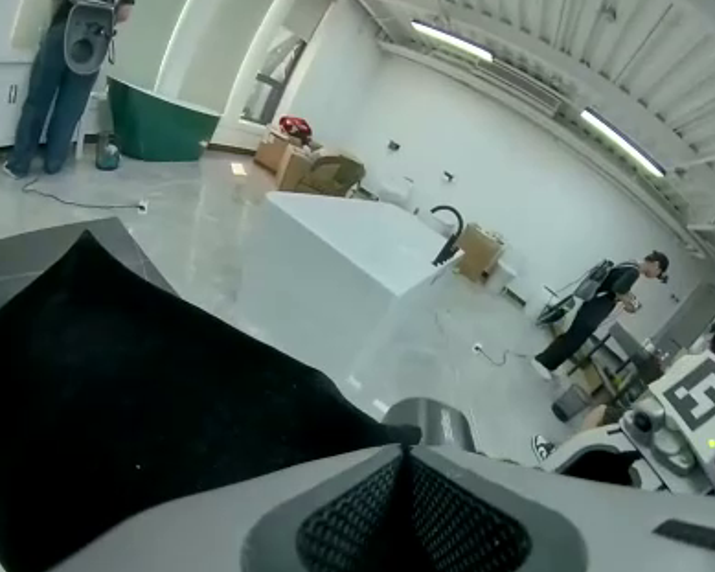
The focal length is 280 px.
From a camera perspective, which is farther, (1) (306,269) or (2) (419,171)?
(2) (419,171)

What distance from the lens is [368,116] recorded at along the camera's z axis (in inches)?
187.22

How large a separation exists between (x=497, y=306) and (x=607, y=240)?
2.276m

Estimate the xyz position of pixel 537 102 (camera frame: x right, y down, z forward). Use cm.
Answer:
(242.5, -270.5, 309.3)

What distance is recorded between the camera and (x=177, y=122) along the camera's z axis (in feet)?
7.499

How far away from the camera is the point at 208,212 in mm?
2062

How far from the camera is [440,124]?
4.229 m

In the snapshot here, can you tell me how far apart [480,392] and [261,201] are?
8.401 feet

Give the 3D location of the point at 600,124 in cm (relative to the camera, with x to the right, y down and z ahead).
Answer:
(264.5, -195.0, 223.1)

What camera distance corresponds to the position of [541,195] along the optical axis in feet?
12.308

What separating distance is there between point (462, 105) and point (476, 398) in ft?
14.758

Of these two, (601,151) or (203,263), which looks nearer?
(203,263)

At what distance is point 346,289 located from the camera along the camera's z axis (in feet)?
3.438

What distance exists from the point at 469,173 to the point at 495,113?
108.4 cm

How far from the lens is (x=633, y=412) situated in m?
0.145

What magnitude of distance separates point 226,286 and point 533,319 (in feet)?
14.239

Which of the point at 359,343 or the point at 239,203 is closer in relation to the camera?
the point at 359,343

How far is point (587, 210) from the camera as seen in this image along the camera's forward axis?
342.9 centimetres

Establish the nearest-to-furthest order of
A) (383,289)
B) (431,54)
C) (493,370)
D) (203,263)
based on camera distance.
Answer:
(383,289) < (203,263) < (493,370) < (431,54)

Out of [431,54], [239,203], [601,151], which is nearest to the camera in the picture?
[239,203]

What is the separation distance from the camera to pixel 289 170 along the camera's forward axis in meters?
2.933

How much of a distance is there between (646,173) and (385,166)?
4.290 meters

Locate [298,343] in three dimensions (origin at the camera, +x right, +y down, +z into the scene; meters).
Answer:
(-0.271, 0.256, 1.254)
